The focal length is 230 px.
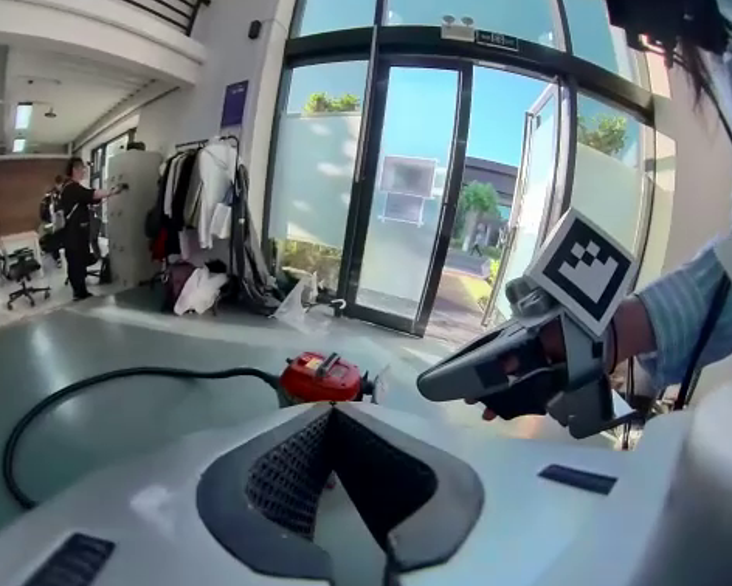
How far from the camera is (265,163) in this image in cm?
200.0

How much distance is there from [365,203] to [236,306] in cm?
153.3

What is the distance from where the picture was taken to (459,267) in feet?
7.586

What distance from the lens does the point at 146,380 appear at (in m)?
0.897

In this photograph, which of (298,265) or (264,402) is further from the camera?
(298,265)

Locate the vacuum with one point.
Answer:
[323, 379]

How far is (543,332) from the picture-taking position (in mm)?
154

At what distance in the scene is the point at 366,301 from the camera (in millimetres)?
2251

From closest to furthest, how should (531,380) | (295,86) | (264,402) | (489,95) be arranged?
(531,380)
(264,402)
(489,95)
(295,86)

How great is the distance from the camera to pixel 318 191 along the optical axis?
2.072 m

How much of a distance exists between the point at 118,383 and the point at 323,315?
5.603 ft

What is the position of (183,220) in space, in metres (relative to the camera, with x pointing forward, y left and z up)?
(1.570, 1.529, 0.623)

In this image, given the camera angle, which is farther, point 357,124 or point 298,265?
point 298,265

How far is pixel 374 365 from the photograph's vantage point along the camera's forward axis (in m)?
1.626

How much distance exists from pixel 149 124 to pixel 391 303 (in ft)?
12.661

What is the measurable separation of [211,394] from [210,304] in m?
1.055

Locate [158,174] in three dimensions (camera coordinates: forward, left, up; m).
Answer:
(1.829, 2.276, 1.362)

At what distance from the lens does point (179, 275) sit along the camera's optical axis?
1.583 metres
